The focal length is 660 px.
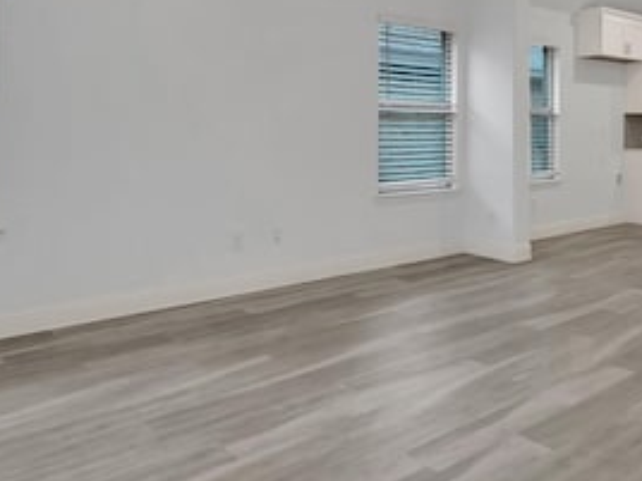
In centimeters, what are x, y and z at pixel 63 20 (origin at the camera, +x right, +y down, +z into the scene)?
(-150, -136, 428)

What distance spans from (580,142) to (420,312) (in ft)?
12.7

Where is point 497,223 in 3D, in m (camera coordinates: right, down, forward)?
(1.64, -0.15, 5.93)

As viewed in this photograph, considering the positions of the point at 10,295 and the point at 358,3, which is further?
the point at 358,3

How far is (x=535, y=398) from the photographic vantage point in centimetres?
296

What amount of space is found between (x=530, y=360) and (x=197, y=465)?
5.45ft

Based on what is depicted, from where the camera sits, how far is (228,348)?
398 cm

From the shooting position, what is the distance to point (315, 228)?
5.43 meters

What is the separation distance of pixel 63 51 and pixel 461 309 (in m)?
2.94

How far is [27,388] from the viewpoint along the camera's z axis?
11.9 ft

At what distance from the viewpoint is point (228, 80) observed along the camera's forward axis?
487 cm

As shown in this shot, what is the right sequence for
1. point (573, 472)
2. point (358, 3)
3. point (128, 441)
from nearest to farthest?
1. point (573, 472)
2. point (128, 441)
3. point (358, 3)

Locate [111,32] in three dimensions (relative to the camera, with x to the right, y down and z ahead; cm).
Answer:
(-127, -134, 441)

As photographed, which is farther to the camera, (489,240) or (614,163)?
(614,163)

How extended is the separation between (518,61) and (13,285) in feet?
13.3

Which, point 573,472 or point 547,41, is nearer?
point 573,472

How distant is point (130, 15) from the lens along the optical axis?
4.46 metres

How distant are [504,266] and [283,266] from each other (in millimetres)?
1864

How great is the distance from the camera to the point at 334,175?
5.45 m

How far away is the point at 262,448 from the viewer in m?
2.79

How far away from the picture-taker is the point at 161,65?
15.1 feet

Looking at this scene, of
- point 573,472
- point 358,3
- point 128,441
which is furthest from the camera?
point 358,3

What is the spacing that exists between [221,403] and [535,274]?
3010 millimetres
